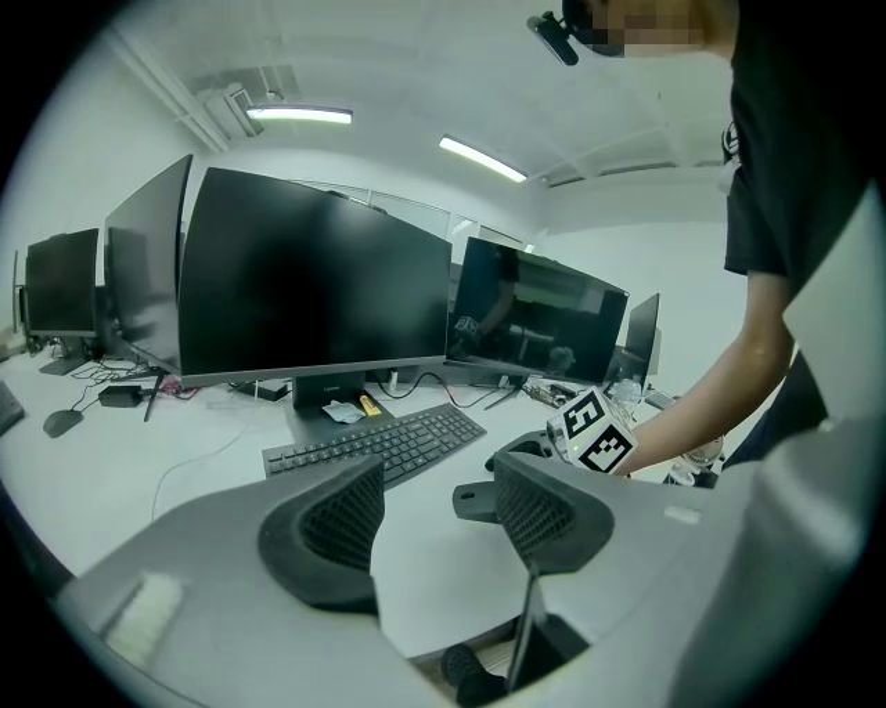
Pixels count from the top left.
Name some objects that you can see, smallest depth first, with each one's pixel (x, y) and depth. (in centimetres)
1. white marker cube: [587, 432], 19.1 cm
2. black computer keyboard: [410, 445], 36.1 cm
3. black computer monitor: [517, 313], 58.5 cm

